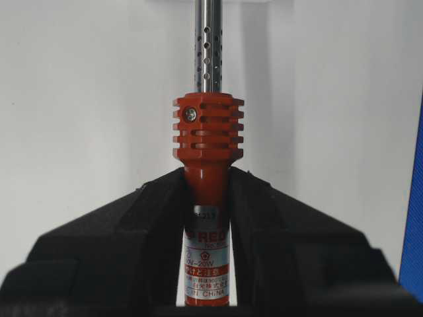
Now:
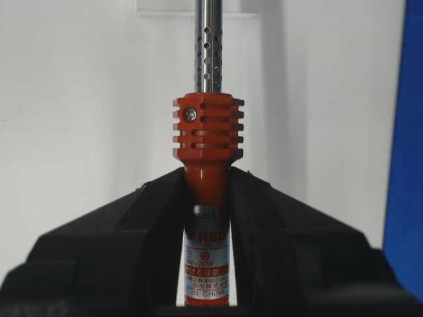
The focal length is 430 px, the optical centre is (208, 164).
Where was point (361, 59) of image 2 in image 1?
[384, 48]
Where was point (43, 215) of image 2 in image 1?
[40, 215]
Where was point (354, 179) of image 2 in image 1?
[373, 178]
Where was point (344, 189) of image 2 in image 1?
[361, 188]
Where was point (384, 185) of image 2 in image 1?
[404, 183]
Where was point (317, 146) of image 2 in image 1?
[334, 143]
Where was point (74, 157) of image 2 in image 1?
[72, 154]
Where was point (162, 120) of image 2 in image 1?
[167, 114]
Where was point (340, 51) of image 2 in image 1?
[362, 39]
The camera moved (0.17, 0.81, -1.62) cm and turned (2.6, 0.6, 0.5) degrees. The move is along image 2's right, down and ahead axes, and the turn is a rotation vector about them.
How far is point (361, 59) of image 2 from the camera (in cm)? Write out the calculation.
Match in image 1: (384, 48)
Lens distortion: small
With the camera's turn undone = (384, 48) rotated by (-2.6, -0.6, -0.5) degrees = (376, 68)
Shift in x = 376 − 361 = 15 px
Pixels from centre = 376 − 208 = 168 px
Depth = (focal length × move right − pixels from centre × move ahead) / shift = (430 × 0.17 − 168 × (-1.62)) / 15 = (73.1 − (-272.16)) / 15 = 345.26 / 15 = 23.0 cm
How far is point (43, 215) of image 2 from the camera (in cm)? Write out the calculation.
Match in image 1: (40, 215)
Lens distortion: small
With the camera's turn undone = (40, 215) rotated by (-2.6, -0.6, -0.5) degrees = (34, 237)
Shift in y = 237 − 215 = 22 px
Pixels from centre = 237 − 164 = 73 px
Depth = (focal length × move down − pixels from centre × move ahead) / shift = (430 × 0.81 − 73 × (-1.62)) / 22 = (348.3 − (-118.26)) / 22 = 466.56 / 22 = 21.2 cm
